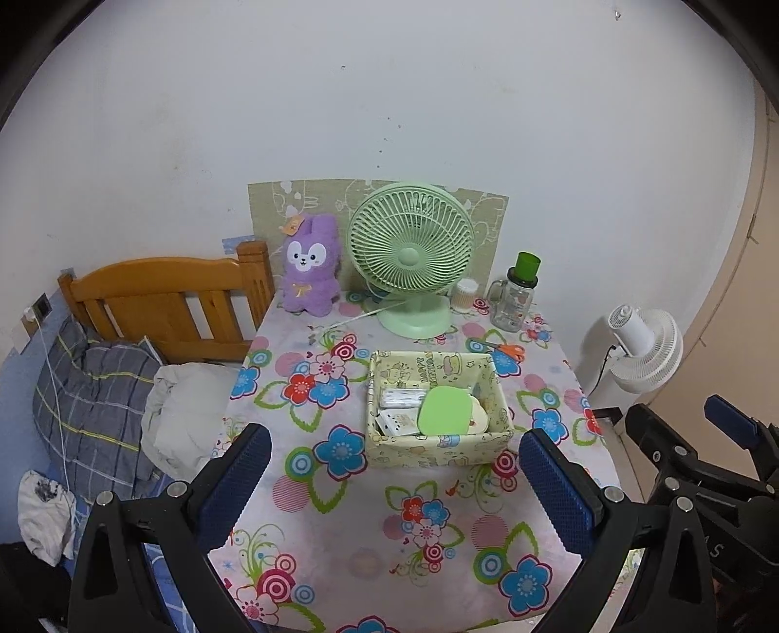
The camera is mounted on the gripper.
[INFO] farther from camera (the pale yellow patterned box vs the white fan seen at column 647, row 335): white fan
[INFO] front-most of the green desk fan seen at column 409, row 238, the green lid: green desk fan
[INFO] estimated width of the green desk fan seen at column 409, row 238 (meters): 0.210
